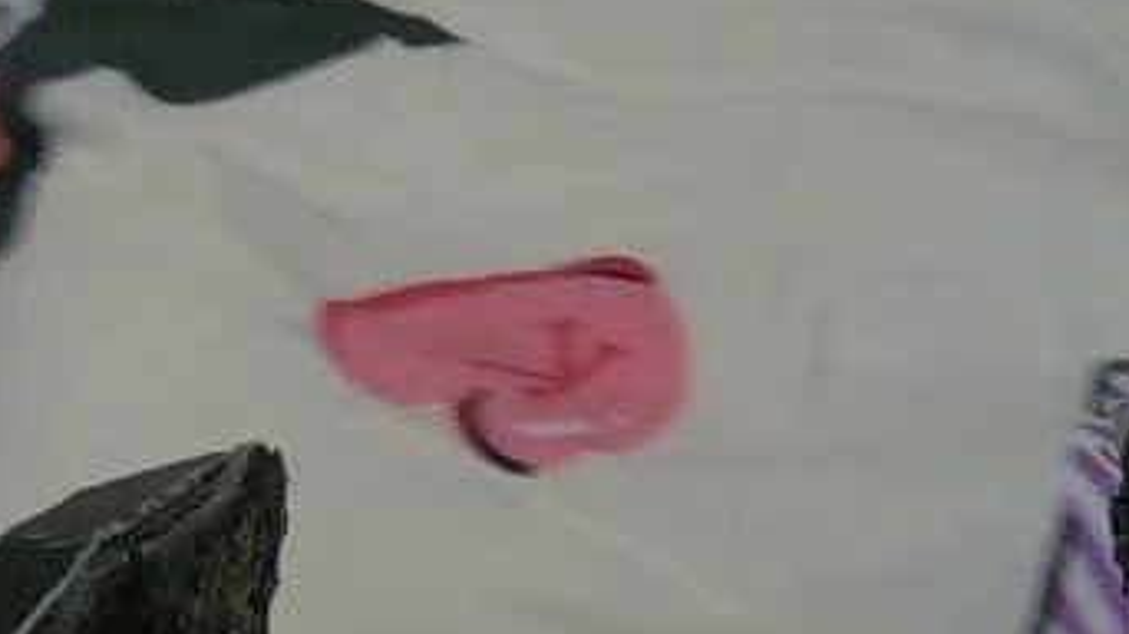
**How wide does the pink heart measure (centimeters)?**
6.4 cm

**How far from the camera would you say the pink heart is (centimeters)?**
27.2 cm

